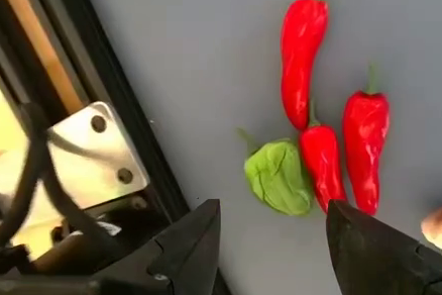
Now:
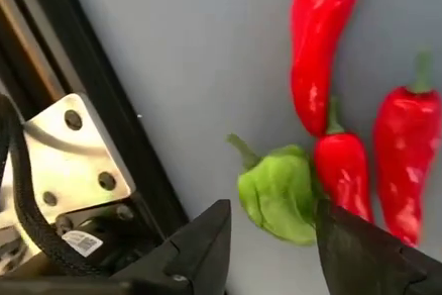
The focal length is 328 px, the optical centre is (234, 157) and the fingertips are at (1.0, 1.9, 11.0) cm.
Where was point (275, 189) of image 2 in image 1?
[273, 169]
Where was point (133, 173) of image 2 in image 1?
[148, 168]
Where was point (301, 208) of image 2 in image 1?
[293, 184]
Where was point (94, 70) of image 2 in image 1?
[114, 80]
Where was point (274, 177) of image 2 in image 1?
[271, 160]
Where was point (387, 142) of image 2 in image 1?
[352, 132]
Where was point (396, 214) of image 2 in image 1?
[361, 185]
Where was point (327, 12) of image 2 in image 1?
[307, 39]
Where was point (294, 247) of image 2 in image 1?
[290, 217]
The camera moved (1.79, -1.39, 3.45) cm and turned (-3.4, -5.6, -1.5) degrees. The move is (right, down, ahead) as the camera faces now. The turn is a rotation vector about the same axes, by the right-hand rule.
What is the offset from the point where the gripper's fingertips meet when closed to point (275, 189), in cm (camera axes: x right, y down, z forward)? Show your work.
Same point in image 1: (273, 169)
Lens distortion: small
With the camera's turn undone = (273, 169) rotated by (3.4, 5.6, 1.5) degrees = (306, 151)
Disparity in y = 151 - 189 = -38 px
Pixels from centre = 151 - 157 = -6 px
Depth = (focal length * move down - pixels from centre * move ahead) / disparity = (328 * (-1.39) - (-6) * 3.45) / (-38) = (-455.92 - (-20.7)) / (-38) = -435.22 / (-38) = 11.5 cm
Right of the camera = (x - centre x) * depth / focal length = (275 - 234) * 11.5 / 328 = 1.4 cm
Down from the camera = (y - centre y) * depth / focal length = (189 - 157) * 11.5 / 328 = 1.1 cm
Offset = (right, down, depth) - fingertips = (1.4, 1.1, 11.5) - (1.0, 1.9, 11.0) = (0.4, -0.8, 0.5) cm
Between the fingers? maybe
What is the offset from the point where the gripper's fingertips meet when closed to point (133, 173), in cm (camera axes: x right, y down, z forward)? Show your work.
Same point in image 1: (148, 168)
Lens distortion: small
With the camera's turn undone = (148, 168) rotated by (3.4, 5.6, 1.5) degrees = (182, 147)
Disparity in x = 182 - 133 = 49 px
Pixels from centre = 182 - 234 = -52 px
Depth = (focal length * move right - pixels from centre * move ahead) / disparity = (328 * 1.79 - (-52) * 3.45) / 49 = (587.12 - (-179.4)) / 49 = 766.52 / 49 = 15.6 cm
Right of the camera = (x - centre x) * depth / focal length = (133 - 234) * 15.6 / 328 = -4.8 cm
Down from the camera = (y - centre y) * depth / focal length = (173 - 157) * 15.6 / 328 = 0.8 cm
Offset = (right, down, depth) - fingertips = (-4.8, 0.8, 15.6) - (1.0, 1.9, 11.0) = (-5.8, -1.1, 4.6) cm
Between the fingers? no
